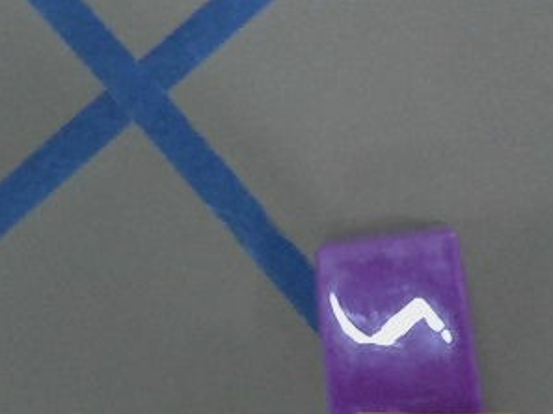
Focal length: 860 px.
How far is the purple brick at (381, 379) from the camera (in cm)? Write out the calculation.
Real size ~ 3.2 cm
Endpoints: (328, 386), (476, 368)
Size in the image = sqrt((476 - 328)**2 + (386 - 368)**2) = 149 px
Depth = focal length * real size / size in the image = 860 * 3.2 / 149 = 18.5 cm
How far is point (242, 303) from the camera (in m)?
0.203
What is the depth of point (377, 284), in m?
0.187
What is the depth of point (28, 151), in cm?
20.4
